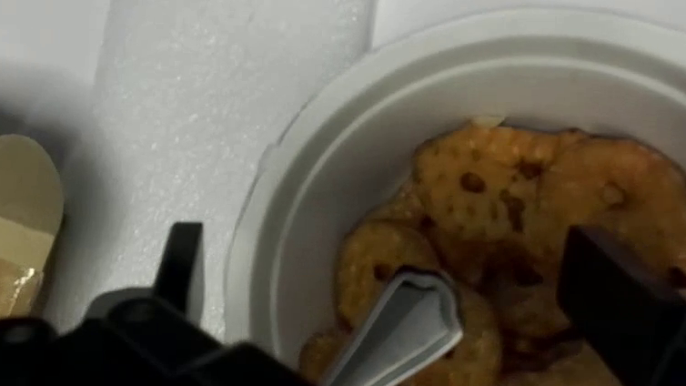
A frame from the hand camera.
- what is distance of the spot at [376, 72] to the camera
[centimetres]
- 19.0 cm
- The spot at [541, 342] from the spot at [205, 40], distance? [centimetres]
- 16.3 cm
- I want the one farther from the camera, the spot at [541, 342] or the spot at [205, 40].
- The spot at [205, 40]
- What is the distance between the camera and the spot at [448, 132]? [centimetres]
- 21.2 cm
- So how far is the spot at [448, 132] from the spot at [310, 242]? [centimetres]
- 5.5 cm
